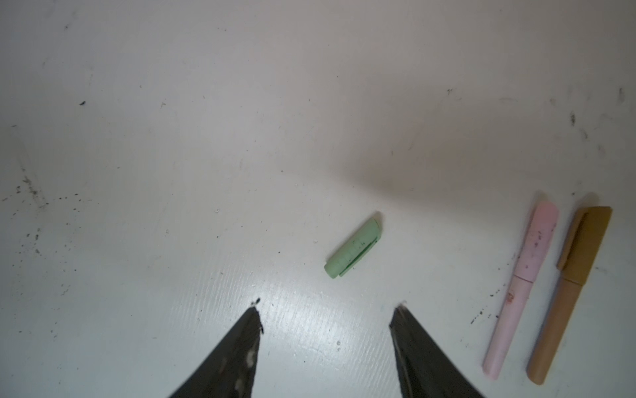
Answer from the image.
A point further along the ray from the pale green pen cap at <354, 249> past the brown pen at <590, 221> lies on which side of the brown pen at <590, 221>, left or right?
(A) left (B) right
B
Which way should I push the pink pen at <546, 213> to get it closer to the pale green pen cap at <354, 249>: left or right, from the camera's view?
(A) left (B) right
A
